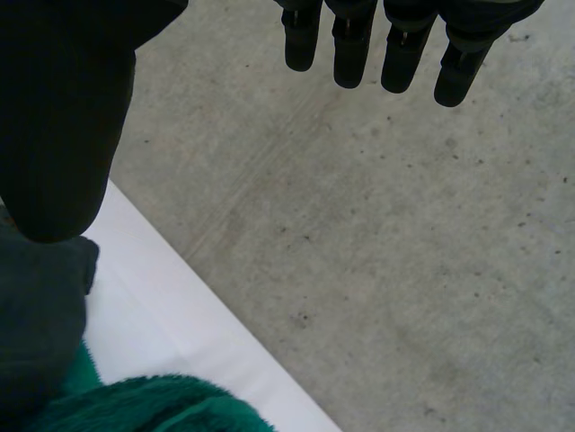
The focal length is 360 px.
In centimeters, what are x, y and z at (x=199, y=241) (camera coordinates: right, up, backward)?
(-14.1, -4.8, -59.4)

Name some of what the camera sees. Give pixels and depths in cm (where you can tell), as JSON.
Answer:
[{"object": "teal cloth", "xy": [170, 405]}, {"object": "grey concrete floor", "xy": [404, 235], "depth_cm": 49.4}]

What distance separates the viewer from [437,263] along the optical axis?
47.8 centimetres

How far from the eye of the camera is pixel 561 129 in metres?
0.446

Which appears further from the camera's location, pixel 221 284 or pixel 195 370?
pixel 221 284

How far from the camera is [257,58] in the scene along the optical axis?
1.949ft

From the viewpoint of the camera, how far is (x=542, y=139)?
0.452 meters

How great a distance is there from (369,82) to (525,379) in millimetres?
448

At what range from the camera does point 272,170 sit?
566 millimetres

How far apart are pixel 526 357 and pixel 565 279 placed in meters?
0.108

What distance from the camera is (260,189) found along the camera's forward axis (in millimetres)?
569

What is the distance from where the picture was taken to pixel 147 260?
20.31 inches

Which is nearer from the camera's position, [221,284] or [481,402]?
[481,402]

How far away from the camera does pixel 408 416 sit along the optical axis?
472 mm

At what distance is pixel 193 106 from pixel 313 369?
475mm

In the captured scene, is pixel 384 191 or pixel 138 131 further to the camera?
pixel 138 131

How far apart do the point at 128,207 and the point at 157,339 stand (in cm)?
30.3

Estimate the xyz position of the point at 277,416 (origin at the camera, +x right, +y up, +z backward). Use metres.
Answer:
(-0.009, -0.248, -0.431)
